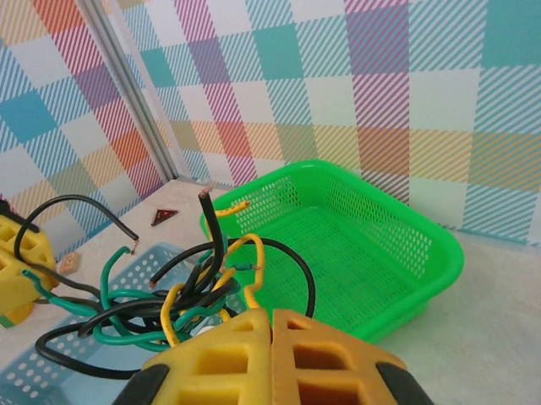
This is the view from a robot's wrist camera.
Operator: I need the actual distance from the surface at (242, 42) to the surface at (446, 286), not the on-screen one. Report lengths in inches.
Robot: Looks like 20.2 inches.
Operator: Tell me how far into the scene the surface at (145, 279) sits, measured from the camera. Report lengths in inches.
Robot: That's 22.3 inches.
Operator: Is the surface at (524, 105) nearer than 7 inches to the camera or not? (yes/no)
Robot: No
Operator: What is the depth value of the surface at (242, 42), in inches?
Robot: It's roughly 23.7 inches from the lens.
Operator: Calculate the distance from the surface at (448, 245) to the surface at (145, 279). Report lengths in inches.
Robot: Roughly 18.3 inches in a straight line.
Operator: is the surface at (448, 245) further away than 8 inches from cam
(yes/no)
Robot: Yes
